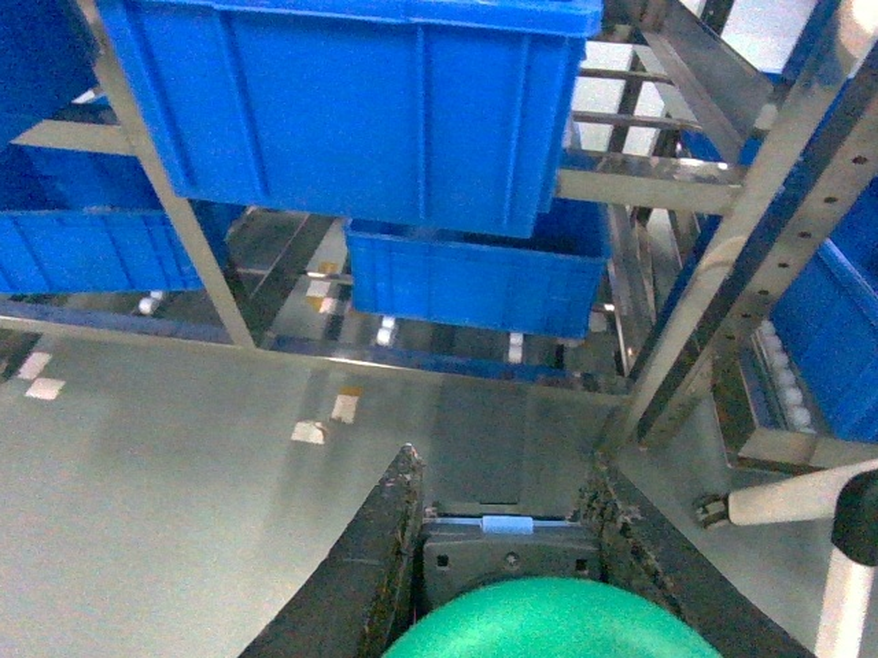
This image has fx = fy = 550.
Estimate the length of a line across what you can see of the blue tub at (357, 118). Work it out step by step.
Actual size ~ 32.1 cm
Endpoints: (146, 118), (565, 118)
Size in pixels = 565 - 146 = 419 px
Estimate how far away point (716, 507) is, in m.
0.976
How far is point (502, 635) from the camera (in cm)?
6.2
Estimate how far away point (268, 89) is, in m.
0.387
